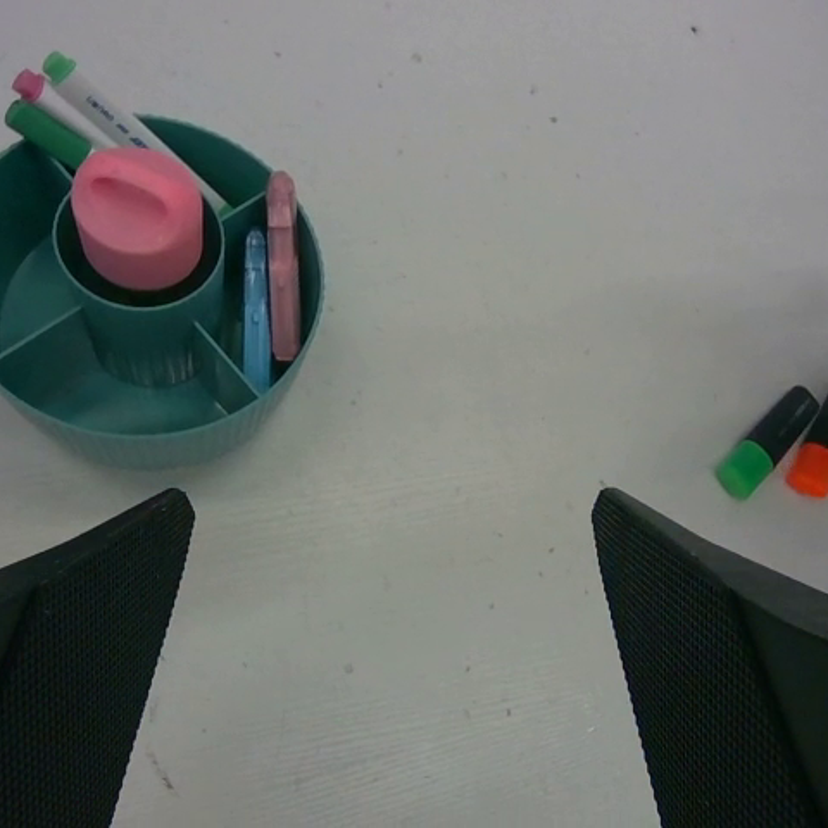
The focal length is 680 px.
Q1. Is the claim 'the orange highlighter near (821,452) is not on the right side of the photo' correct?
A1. no

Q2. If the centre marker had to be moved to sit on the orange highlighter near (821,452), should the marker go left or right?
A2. right

